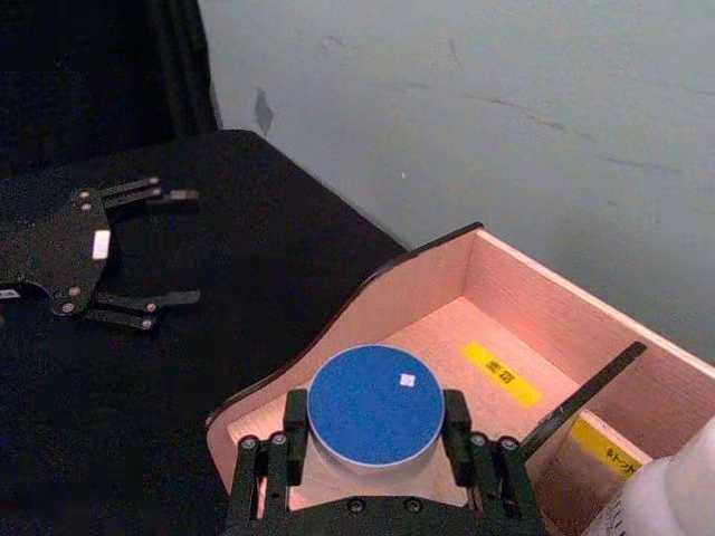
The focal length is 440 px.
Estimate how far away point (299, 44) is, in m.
0.523
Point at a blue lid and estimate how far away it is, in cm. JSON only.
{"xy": [373, 403], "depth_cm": 14.9}
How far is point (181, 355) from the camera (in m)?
0.367
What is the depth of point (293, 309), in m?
0.411
